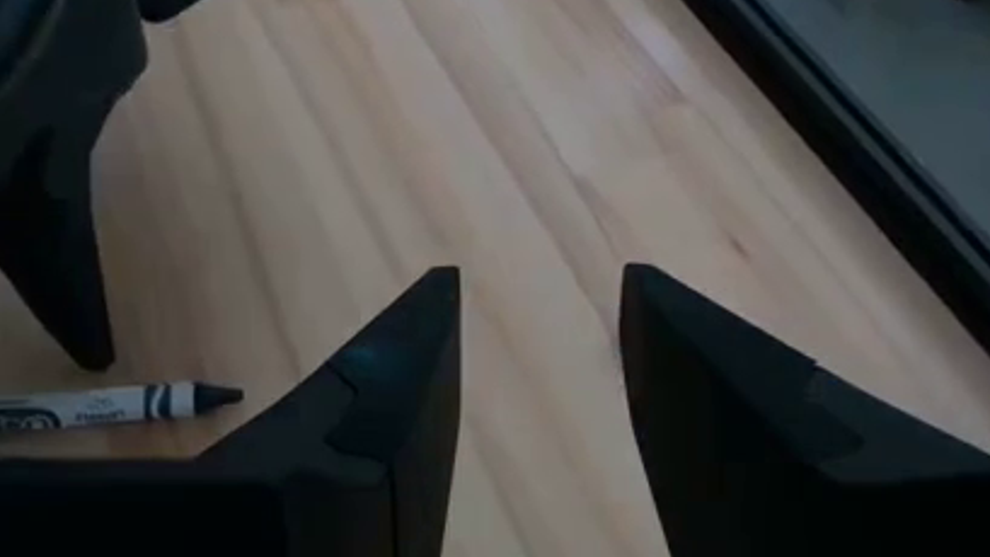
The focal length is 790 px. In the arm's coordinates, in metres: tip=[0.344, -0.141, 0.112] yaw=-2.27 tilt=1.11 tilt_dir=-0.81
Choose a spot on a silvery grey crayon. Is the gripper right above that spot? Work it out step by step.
Silvery grey crayon: pixel (151, 403)
Going straight down, the gripper lands at: (403, 554)
Offset right in the image ≈ -0.068 m
Offset up in the image ≈ 0.031 m
Image right, in the arm's axes = (cos(yaw), sin(yaw)) = (cos(-2.27), sin(-2.27)) = (-0.644, -0.765)
Image up, in the arm's axes = (-sin(yaw), cos(yaw)) = (0.765, -0.644)
Move = offset right * image right + offset up * image up = -0.068 * (-0.644, -0.765) + 0.031 * (0.765, -0.644) = (0.068, 0.032) m
Target = tip + move = (0.344, -0.141) + (0.068, 0.032) = (0.412, -0.109) m
Length of the move = sqrt(0.068^2 + 0.032^2) = 0.075 m
Lined up (within 0.02 m)? 0.075 >= 0.02, so no
